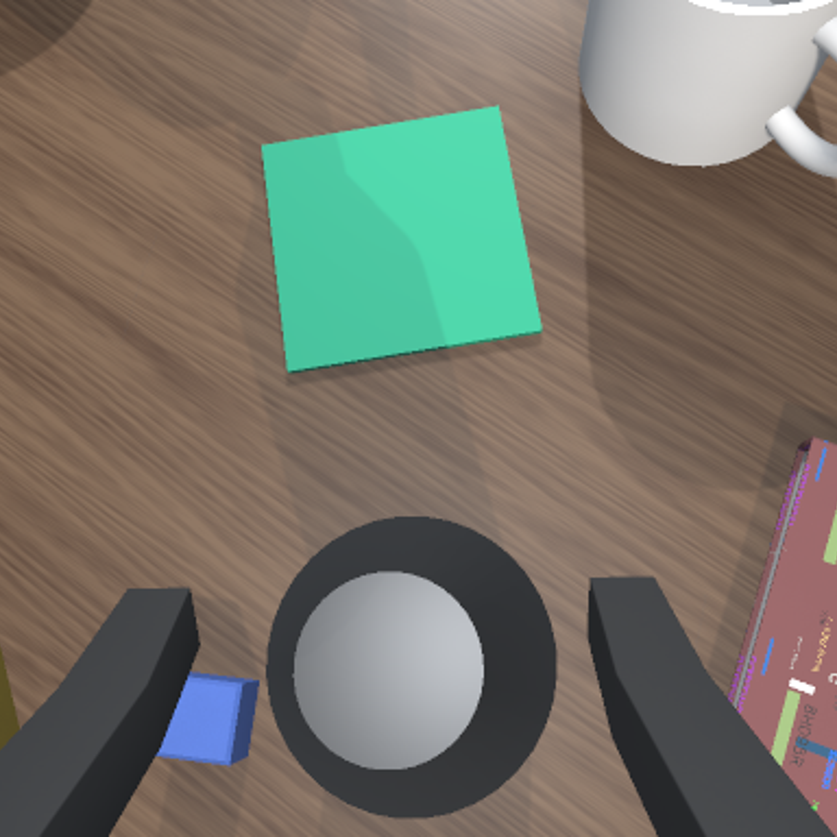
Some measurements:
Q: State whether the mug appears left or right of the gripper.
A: Right.
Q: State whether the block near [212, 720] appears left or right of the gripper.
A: Left.
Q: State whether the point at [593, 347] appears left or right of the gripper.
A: Right.
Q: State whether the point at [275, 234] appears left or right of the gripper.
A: Left.
